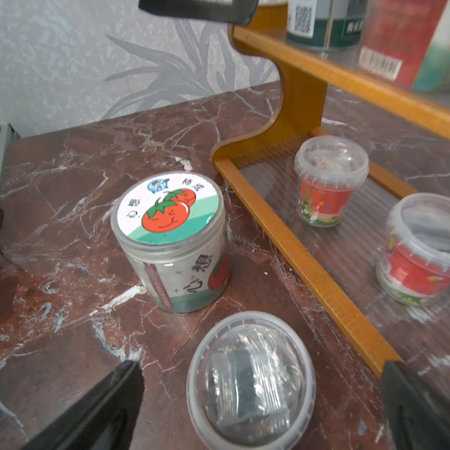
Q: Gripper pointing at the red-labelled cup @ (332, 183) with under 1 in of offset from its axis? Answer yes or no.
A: No
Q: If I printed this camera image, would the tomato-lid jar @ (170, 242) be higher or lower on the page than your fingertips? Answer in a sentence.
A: In the camera image, the tomato-lid jar @ (170, 242) appears higher than the fingertips.
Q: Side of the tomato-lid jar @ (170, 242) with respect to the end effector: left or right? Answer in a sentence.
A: Pretty sure it's left.
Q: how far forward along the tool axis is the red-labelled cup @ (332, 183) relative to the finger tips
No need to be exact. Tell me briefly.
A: About 6 in, forward only.
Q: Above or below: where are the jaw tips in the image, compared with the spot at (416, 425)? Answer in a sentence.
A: In the image, the jaw tips are above the spot at (416, 425).
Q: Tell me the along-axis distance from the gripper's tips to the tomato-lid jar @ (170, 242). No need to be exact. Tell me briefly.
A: Approximately 3 in.
